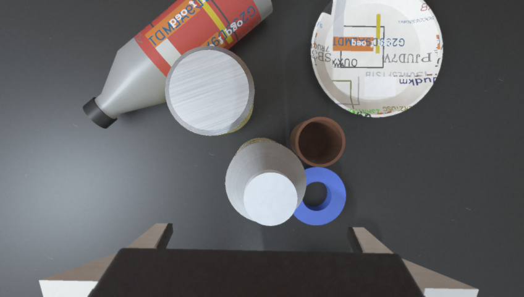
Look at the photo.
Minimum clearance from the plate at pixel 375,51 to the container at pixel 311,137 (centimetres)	2.5
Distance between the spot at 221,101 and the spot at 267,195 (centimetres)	8.9
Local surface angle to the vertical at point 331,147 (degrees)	2
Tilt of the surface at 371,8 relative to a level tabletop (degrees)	0
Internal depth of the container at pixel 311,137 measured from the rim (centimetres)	5.5
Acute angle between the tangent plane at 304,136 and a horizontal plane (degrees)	0
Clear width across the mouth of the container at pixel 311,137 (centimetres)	4.2
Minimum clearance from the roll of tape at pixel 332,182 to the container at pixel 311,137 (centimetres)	0.7
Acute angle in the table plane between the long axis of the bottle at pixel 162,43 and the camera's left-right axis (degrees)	40
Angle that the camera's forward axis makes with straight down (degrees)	4
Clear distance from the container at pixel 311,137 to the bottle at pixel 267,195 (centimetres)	0.7
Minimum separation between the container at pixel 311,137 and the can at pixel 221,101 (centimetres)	4.6
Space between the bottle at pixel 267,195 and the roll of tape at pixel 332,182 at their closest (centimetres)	0.7
